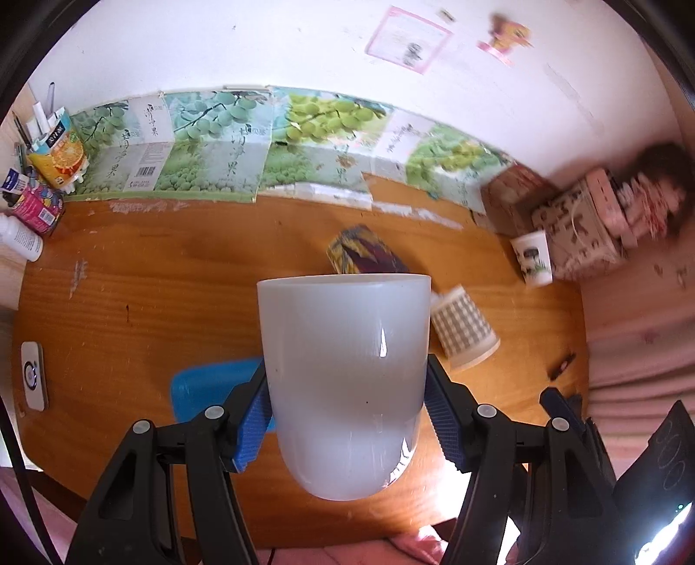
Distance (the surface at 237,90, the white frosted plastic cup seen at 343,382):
34 centimeters
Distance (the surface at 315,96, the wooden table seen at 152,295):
31 centimeters
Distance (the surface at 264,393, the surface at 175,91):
37 centimeters
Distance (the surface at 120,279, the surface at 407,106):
42 centimeters
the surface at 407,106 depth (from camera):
27 centimeters
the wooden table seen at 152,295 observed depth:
25 centimeters
